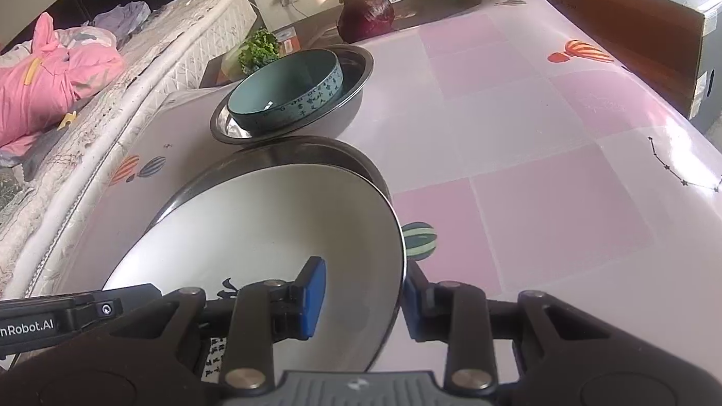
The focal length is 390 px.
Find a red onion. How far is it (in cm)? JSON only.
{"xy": [365, 16], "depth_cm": 58.4}
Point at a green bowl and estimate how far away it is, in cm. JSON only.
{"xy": [259, 97], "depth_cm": 39.0}
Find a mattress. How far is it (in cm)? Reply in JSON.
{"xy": [173, 50], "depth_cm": 86.8}
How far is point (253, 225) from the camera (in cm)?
20.1
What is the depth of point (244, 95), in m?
0.377
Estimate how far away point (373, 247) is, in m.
0.153
